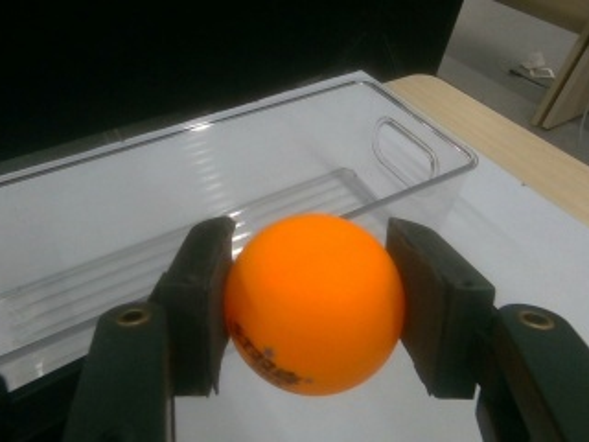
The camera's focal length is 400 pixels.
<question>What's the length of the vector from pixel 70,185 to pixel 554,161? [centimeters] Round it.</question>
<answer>38</answer>
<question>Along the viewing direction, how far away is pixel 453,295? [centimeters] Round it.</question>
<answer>7</answer>
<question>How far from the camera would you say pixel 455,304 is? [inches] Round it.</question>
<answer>3</answer>
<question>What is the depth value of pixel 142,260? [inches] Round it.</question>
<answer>9</answer>
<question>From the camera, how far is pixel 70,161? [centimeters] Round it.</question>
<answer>19</answer>
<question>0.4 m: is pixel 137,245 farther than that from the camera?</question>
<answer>Nope.</answer>
